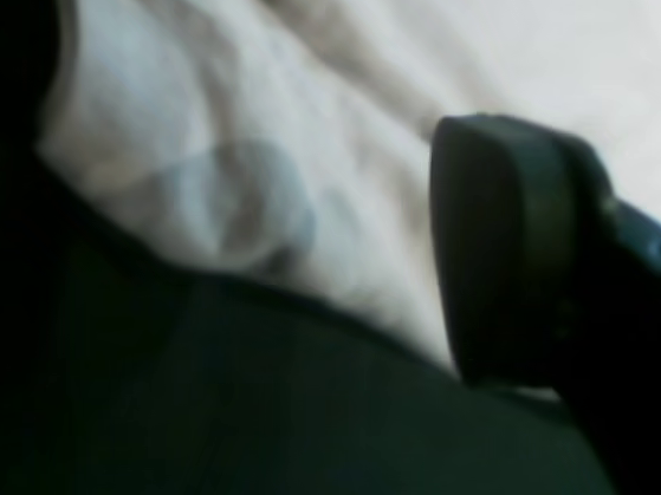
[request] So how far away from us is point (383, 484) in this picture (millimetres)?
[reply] approx. 188 mm
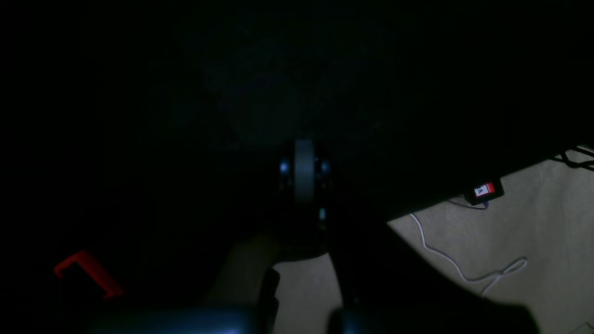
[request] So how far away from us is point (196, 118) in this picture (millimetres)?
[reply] approx. 134 mm
